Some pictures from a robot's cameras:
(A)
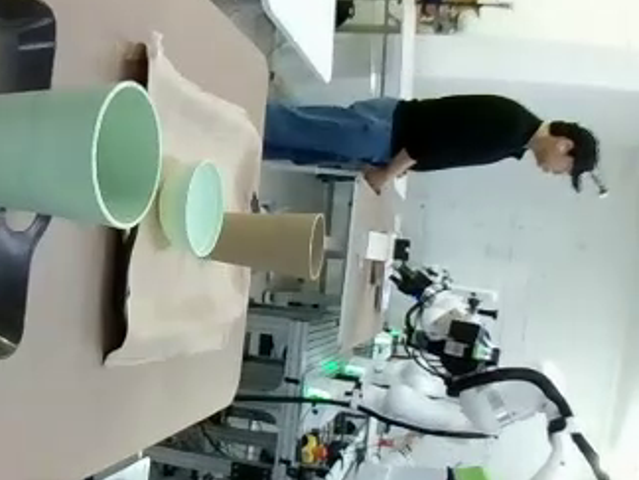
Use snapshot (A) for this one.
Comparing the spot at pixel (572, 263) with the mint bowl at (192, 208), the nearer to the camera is the mint bowl at (192, 208).
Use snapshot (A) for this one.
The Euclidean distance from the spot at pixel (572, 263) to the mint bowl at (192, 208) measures 4765 millimeters.
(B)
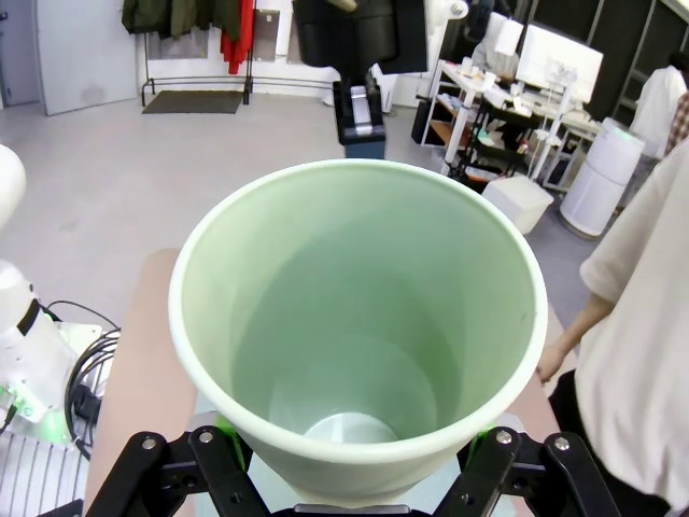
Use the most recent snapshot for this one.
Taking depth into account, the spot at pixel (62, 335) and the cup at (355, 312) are 674 millimeters apart.
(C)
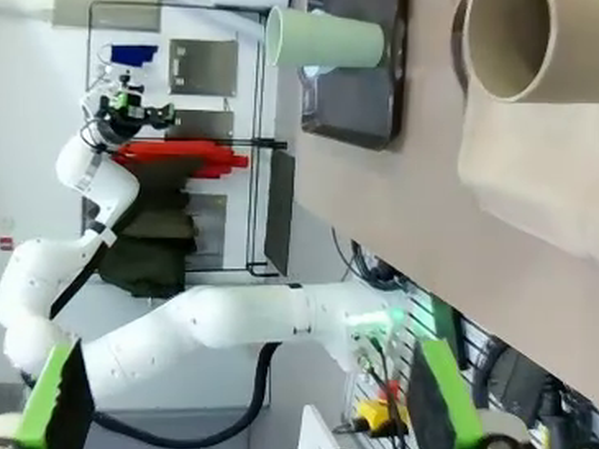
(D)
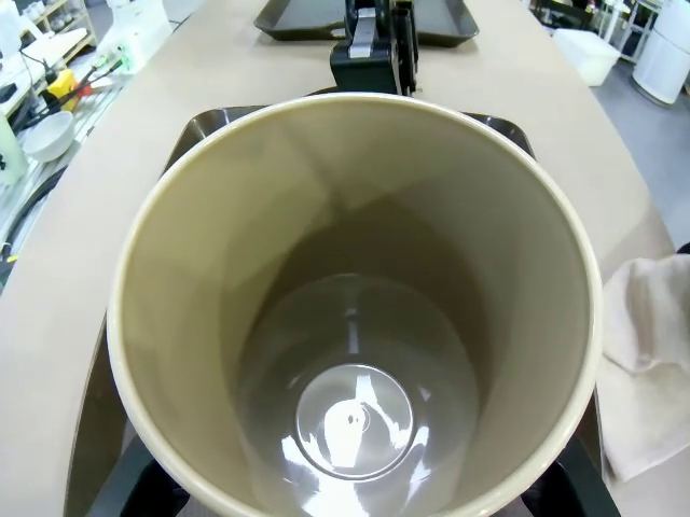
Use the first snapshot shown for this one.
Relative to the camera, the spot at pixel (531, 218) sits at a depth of 5129 millimeters.
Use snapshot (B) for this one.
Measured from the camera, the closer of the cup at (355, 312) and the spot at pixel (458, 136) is the cup at (355, 312).
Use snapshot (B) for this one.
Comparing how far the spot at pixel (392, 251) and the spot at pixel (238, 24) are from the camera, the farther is the spot at pixel (238, 24).
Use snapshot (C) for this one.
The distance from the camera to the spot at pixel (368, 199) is 910 millimeters.
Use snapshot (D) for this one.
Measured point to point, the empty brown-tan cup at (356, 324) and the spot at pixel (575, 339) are 96 millimeters apart.
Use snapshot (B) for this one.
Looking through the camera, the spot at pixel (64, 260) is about 1636 millimeters away.
